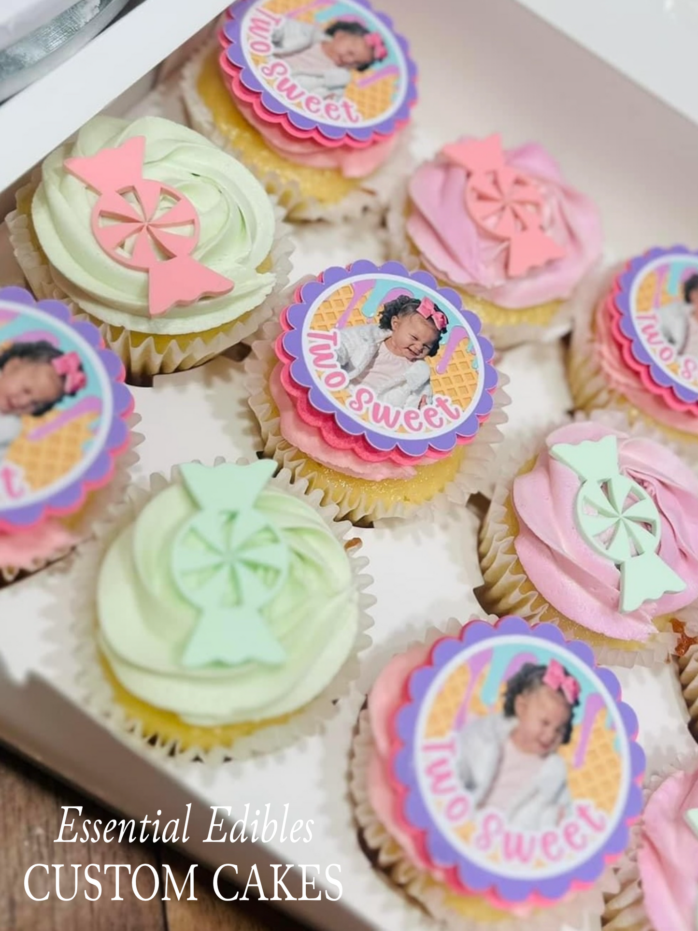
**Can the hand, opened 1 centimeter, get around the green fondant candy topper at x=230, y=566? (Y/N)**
N

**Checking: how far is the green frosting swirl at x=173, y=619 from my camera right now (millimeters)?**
330 millimeters

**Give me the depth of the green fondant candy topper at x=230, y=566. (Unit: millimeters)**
336 millimeters

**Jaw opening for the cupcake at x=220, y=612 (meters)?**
0.070 meters

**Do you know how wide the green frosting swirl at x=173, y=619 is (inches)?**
2.4 inches

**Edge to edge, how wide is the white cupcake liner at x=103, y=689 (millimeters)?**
74 millimeters

